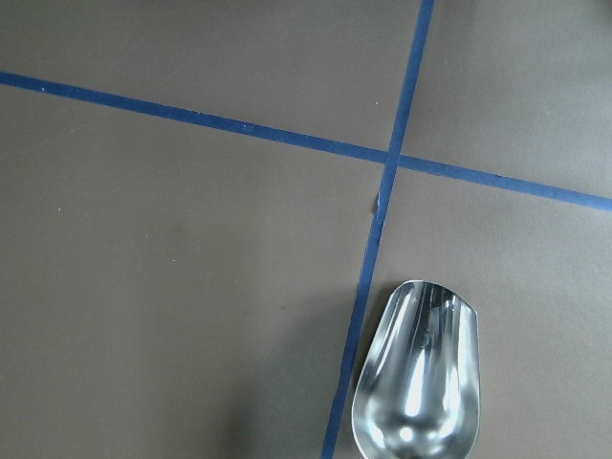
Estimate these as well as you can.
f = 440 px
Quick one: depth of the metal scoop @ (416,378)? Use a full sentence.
Judging by eye, the metal scoop @ (416,378) is 352 millimetres from the camera.

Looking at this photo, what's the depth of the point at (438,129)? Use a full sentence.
The depth at the point at (438,129) is 358 millimetres.

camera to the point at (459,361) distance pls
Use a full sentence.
In this image, the depth of the point at (459,361) is roughly 353 millimetres.

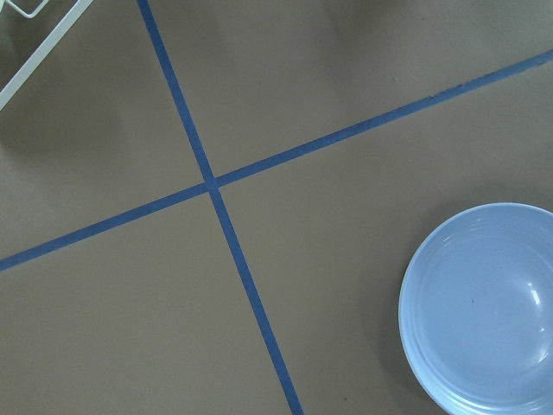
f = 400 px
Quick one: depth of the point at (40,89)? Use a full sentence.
Judging by eye, the point at (40,89) is 386 millimetres from the camera.

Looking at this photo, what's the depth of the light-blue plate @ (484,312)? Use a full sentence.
The depth at the light-blue plate @ (484,312) is 377 millimetres.

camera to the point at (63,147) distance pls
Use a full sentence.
In this image, the depth of the point at (63,147) is roughly 383 millimetres.

